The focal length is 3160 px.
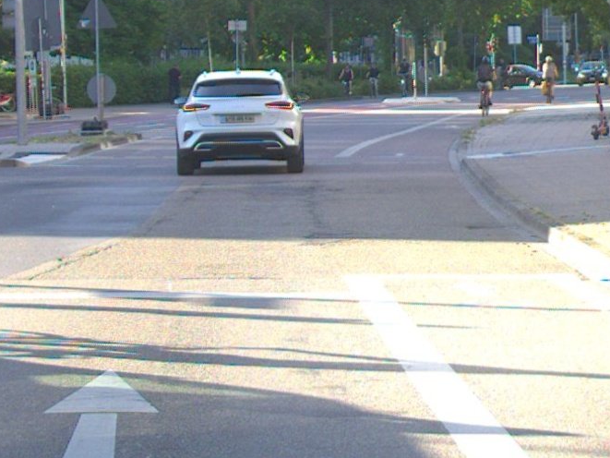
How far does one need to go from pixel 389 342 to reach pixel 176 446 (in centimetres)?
515

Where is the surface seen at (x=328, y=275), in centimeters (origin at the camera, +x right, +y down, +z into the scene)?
(18, 36, 2431)

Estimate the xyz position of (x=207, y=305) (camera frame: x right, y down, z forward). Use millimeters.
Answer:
(-645, 498, 20928)

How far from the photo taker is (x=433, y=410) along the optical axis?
47.7 feet

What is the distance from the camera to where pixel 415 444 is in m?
13.3

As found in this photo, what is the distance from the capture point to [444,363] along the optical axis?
1693 cm

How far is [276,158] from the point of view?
1754 inches

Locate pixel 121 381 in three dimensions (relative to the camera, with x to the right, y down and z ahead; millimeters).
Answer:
(-921, 763, 15963)

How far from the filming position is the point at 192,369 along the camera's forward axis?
654 inches

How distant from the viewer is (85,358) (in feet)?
56.2

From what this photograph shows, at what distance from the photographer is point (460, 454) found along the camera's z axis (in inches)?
510

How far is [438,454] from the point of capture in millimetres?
12955

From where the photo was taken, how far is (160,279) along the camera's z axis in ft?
78.2

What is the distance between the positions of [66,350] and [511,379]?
2.94 meters

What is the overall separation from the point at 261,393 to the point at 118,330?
12.8 ft

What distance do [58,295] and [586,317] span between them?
3909mm
